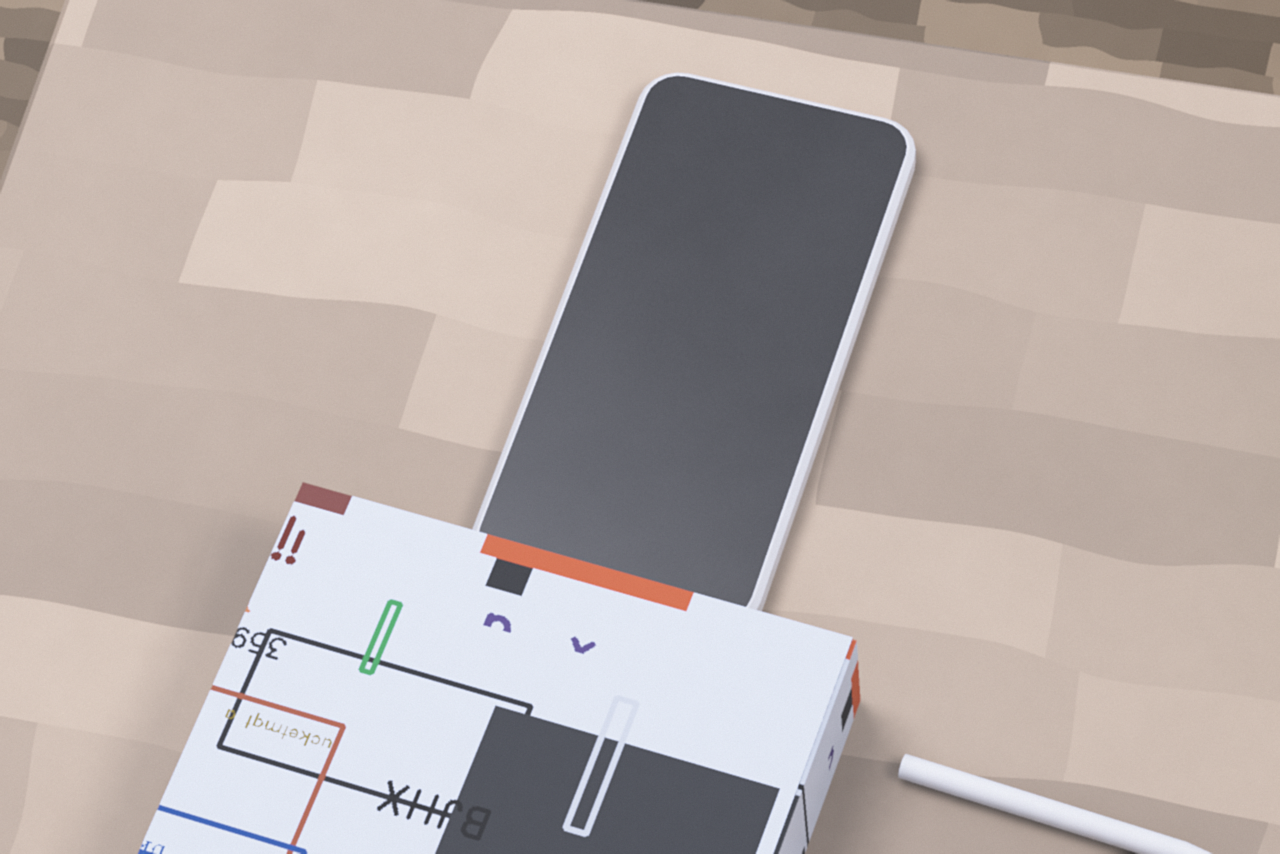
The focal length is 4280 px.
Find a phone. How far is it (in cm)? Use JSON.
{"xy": [702, 337], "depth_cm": 103.3}
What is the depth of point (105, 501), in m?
1.032
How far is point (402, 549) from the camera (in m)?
0.983
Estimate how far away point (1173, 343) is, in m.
1.032
